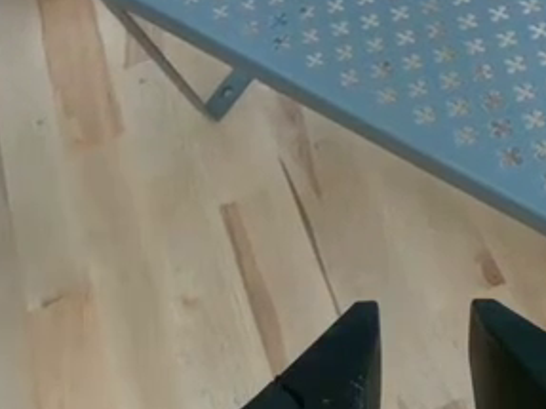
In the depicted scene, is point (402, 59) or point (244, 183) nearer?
point (402, 59)

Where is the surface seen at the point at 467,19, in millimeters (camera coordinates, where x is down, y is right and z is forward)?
(-66, 70, 217)

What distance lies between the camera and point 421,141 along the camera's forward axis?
0.675 ft

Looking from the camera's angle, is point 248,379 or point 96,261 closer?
point 248,379

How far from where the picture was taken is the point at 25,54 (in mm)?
491

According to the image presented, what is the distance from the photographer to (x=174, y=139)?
41.7 cm

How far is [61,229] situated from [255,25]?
230 mm

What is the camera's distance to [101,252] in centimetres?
40.5

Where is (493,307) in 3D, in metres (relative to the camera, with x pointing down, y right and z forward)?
(0.017, 0.037, 0.099)

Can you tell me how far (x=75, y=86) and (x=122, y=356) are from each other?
0.197 metres

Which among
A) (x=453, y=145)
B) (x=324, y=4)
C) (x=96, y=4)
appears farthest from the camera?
(x=96, y=4)

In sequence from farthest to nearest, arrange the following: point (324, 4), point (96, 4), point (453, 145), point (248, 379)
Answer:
point (96, 4) > point (248, 379) > point (324, 4) > point (453, 145)

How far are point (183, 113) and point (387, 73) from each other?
0.736 feet

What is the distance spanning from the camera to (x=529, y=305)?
30.4 cm

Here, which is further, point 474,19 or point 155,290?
point 155,290

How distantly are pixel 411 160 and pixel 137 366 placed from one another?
0.227m

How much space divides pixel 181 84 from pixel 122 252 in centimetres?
10.9

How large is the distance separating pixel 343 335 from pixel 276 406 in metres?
0.023

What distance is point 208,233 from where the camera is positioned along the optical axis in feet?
1.258

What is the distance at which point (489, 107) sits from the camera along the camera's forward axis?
0.201 metres

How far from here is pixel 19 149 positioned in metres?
0.458

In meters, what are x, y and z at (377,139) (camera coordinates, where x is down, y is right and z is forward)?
(-0.023, 0.037, 0.219)

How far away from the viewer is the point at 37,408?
382 mm
